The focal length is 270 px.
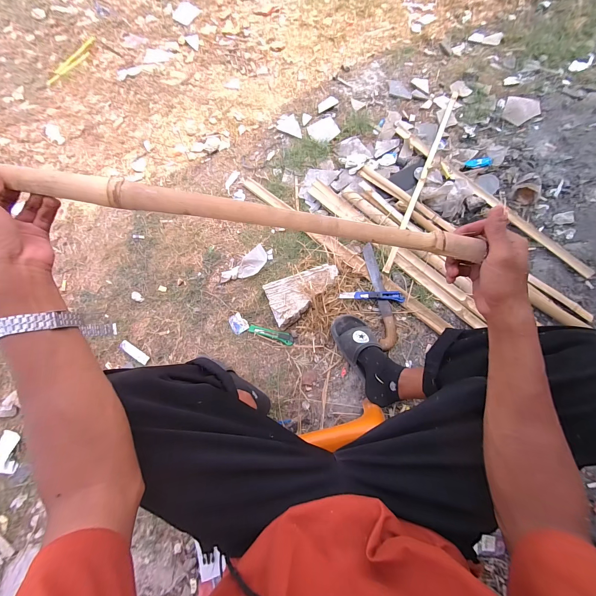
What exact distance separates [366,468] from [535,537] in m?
0.197

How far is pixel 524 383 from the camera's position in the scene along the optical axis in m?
0.286

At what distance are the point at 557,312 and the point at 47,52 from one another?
7.422 feet

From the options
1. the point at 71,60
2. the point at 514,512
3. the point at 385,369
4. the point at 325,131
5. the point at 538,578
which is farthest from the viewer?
the point at 71,60

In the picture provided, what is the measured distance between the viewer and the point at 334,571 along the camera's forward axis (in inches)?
11.92

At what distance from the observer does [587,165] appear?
2.871 ft

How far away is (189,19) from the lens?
125.0 centimetres

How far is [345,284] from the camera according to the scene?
82.8cm

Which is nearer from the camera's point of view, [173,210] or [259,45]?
[173,210]

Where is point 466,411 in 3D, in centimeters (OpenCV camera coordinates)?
(23.3, 15.6, 37.1)

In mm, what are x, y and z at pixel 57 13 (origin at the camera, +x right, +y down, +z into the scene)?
(-1163, -1377, 1282)

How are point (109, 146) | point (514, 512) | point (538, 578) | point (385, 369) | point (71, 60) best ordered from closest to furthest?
point (538, 578)
point (514, 512)
point (385, 369)
point (109, 146)
point (71, 60)

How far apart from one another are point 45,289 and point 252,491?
37.8cm

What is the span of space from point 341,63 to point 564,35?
2.958ft

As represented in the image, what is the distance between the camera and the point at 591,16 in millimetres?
1088

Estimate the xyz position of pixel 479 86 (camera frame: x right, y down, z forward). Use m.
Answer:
(0.688, -0.801, 1.001)

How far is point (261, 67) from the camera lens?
114.7 cm

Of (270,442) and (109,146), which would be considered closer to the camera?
(270,442)

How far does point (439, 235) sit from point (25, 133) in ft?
5.462

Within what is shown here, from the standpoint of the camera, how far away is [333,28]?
1185mm

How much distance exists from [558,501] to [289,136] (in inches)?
45.33

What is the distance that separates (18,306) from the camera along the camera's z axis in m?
0.248

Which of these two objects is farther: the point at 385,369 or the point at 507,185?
the point at 507,185
